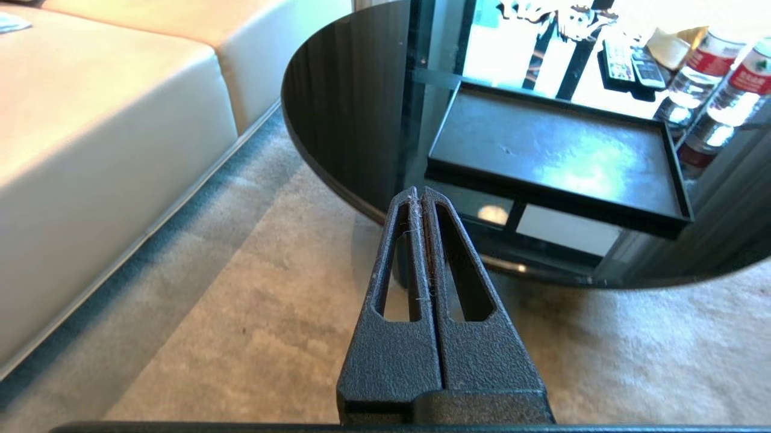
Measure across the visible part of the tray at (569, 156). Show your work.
Physical size ≈ 35.9 cm
Endpoints: (441, 124), (682, 184)
Apparent size = √((682 − 441)² + (184 − 124)²) = 248 px
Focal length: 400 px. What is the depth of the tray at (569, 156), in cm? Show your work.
Depth = focal length × physical size / apparent size = 400 × 35.9 / 248 = 57.9 cm
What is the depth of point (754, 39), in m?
0.624
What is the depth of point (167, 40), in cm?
88.7
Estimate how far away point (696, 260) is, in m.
0.478
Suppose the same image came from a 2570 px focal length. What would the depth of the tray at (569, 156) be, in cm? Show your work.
Depth = focal length × physical size / apparent size = 2570 × 35.9 / 248 = 372.0 cm
